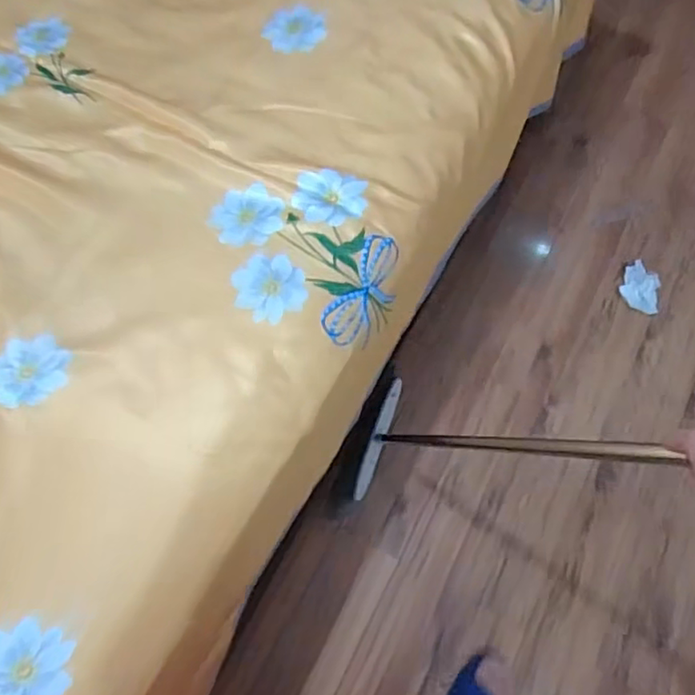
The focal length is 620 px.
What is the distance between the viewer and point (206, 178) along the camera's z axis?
2.610ft

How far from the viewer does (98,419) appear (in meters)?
0.676

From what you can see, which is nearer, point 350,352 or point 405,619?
point 350,352

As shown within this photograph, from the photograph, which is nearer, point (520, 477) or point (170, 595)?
point (170, 595)

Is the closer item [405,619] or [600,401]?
[405,619]

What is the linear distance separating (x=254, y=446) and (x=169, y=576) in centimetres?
16.0

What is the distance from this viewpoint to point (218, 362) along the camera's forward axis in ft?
2.317

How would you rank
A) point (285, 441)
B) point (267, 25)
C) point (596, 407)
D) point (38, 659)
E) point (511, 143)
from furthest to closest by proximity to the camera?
point (596, 407)
point (511, 143)
point (267, 25)
point (285, 441)
point (38, 659)

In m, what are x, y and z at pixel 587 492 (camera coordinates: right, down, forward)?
(0.451, 0.273, 1.178)

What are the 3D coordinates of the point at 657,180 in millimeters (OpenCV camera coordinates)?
(691, -372, 1389)

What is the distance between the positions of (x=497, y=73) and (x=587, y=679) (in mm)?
998

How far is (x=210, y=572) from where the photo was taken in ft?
2.213

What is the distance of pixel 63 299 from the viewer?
0.741 metres

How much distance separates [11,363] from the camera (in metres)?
0.714

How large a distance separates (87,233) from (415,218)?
0.418 meters

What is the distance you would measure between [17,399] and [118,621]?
26.6 cm

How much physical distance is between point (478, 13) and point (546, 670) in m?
1.064

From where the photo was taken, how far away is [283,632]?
1098 mm

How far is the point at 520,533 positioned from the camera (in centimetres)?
115.1

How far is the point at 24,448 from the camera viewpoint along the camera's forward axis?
67.2 cm

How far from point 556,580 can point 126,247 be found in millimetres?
923

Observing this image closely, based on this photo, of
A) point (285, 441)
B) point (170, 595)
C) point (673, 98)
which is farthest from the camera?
point (673, 98)

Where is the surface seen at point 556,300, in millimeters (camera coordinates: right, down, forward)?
(437, -98, 1302)
